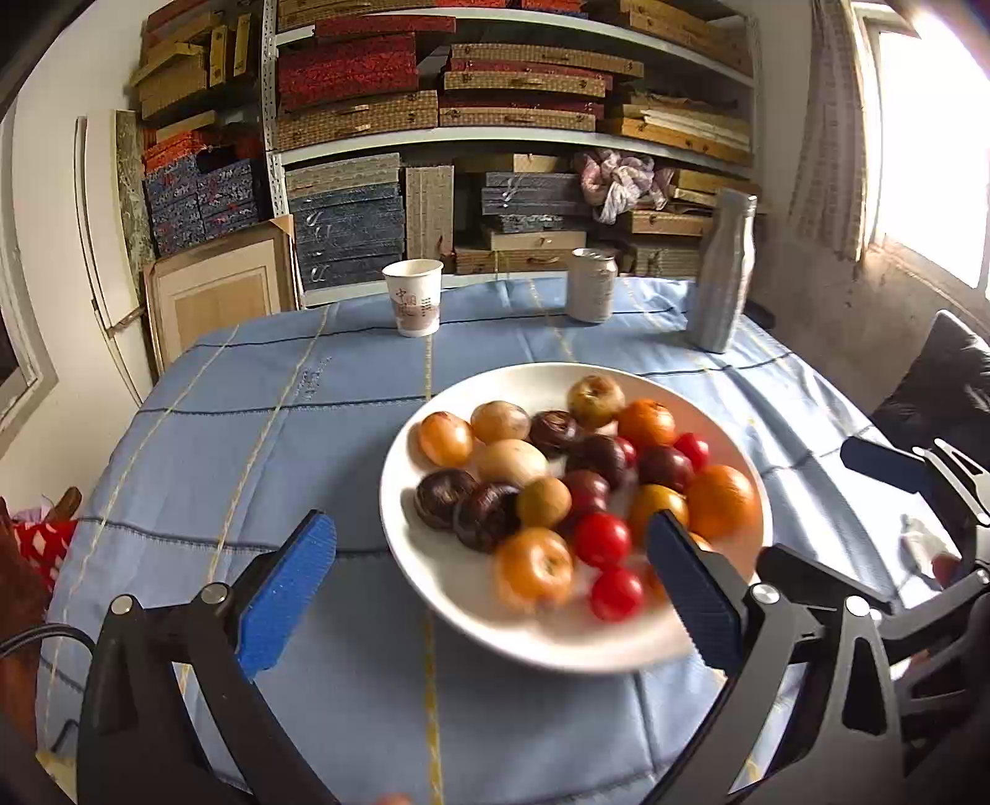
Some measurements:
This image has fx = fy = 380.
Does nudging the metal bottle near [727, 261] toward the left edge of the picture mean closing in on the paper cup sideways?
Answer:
Yes.
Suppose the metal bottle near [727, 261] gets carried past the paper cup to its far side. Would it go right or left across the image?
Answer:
Left.
